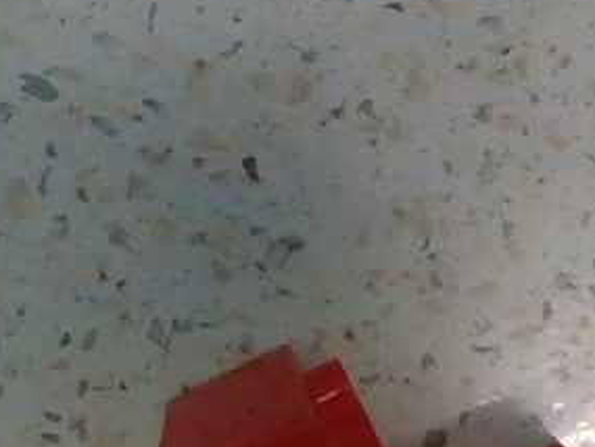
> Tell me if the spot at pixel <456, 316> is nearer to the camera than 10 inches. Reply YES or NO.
YES
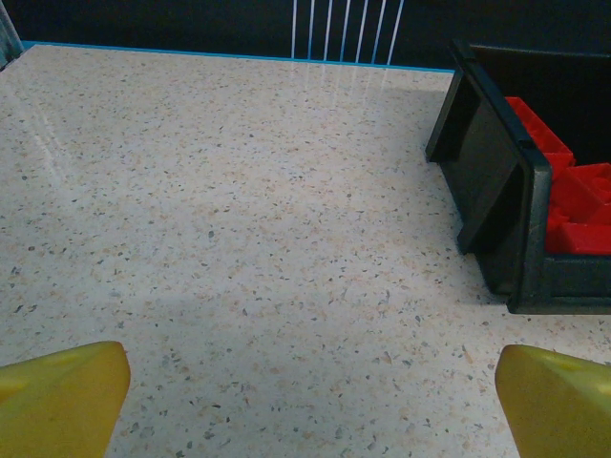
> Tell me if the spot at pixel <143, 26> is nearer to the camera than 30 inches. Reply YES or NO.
YES
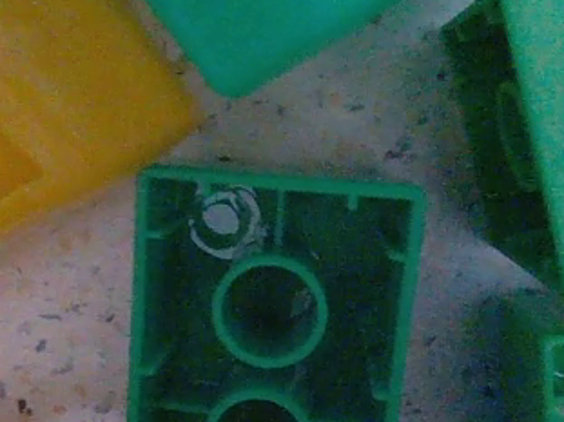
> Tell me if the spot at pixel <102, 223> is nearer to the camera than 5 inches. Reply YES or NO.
YES
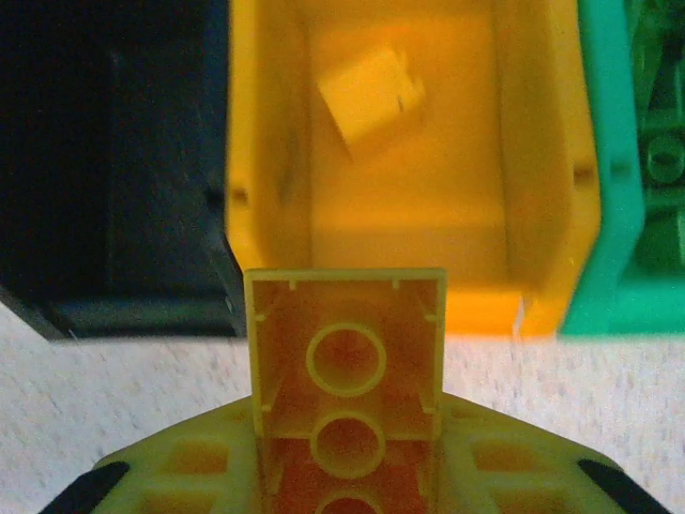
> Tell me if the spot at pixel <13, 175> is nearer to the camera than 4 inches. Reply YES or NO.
NO
